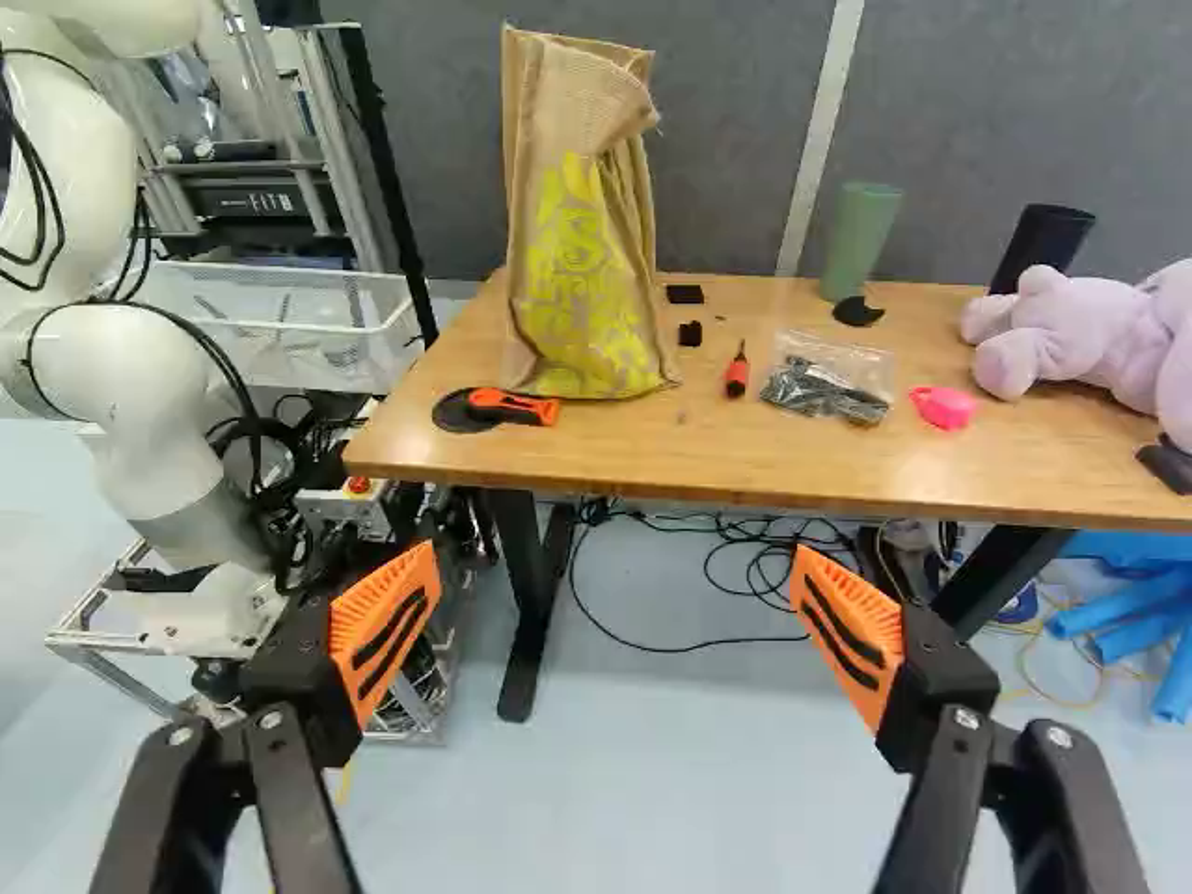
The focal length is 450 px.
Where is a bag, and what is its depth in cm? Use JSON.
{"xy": [582, 298], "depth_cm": 42.4}
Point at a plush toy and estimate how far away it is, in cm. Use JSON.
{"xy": [1107, 334], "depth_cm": 49.5}
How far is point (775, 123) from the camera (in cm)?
76.1
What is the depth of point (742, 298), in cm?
77.7
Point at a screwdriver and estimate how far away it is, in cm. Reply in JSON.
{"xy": [738, 371], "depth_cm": 54.0}
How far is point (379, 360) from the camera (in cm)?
65.2
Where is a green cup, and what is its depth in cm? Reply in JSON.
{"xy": [866, 209], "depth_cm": 66.7}
